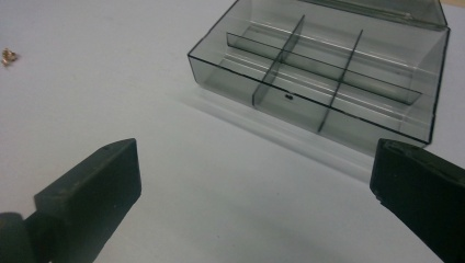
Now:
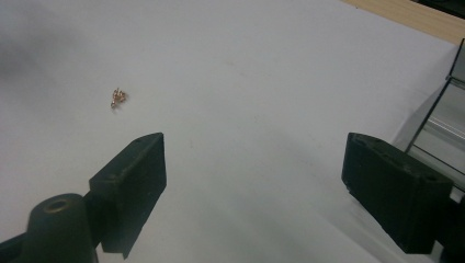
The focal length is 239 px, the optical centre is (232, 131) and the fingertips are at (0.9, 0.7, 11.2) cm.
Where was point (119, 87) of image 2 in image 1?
[8, 47]
